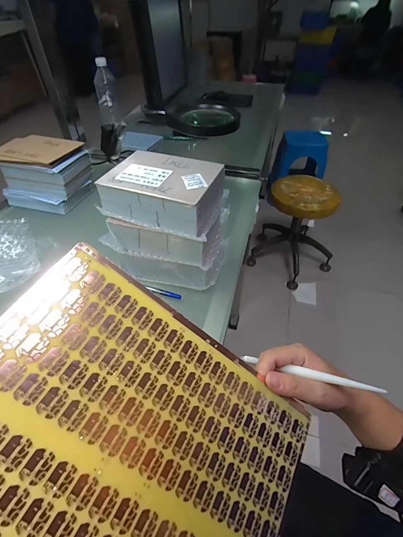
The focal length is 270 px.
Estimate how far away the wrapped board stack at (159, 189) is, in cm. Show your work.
Edge pixels: (94, 183), (221, 206)
Physical size parallel to the image plane ≈ 19.3 cm
Size in the image = √((221 − 94)² + (206 − 183)²) = 129 px
Distance = focal length × physical size / size in the image = 270 × 19.3 / 129 = 40.4 cm
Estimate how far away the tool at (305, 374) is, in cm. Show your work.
Edge pixels: (240, 357), (387, 391)
Physical size parallel to the image plane ≈ 15.4 cm
Size in the image = √((387 − 240)² + (391 − 357)²) = 151 px
Distance = focal length × physical size / size in the image = 270 × 15.4 / 151 = 27.5 cm
